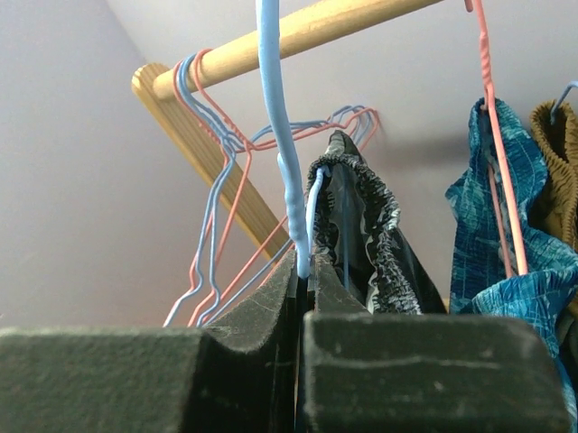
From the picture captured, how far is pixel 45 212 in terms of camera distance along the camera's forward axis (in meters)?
0.595

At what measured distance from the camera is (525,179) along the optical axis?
0.322 metres

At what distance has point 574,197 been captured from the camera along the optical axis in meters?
0.279

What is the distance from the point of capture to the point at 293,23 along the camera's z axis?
11.28 inches

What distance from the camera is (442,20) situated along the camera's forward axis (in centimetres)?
42.2

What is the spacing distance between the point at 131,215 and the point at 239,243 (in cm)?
24.3

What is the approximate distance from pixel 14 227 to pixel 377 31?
0.547 meters

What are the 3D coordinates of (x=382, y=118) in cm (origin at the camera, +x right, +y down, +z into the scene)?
(13.3, -13.9, 54.4)

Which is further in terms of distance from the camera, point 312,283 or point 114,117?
point 114,117

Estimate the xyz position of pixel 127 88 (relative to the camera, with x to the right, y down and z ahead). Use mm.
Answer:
(-273, -218, 692)

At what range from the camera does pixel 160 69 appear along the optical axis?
1.412 ft

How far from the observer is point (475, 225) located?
1.154 feet

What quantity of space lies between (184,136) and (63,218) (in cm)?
28.4

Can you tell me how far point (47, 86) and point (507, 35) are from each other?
0.622 meters

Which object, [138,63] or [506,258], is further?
[138,63]

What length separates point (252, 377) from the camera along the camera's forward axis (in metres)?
0.048

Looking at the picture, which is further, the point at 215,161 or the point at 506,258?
the point at 215,161

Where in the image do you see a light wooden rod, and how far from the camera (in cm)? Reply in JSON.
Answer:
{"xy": [314, 27], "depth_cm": 27.6}
